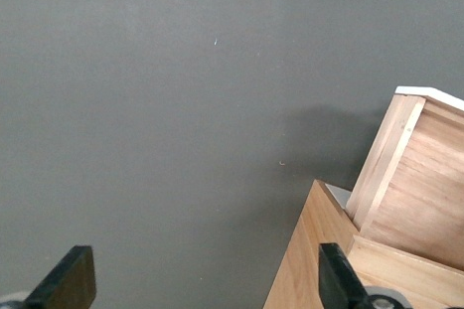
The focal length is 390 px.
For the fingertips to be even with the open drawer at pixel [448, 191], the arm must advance 11.6 inches.
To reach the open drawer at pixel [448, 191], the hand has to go right.
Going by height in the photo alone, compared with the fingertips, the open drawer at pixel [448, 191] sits higher.
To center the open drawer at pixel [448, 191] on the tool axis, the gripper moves 10.6 inches right and 1.7 inches down.
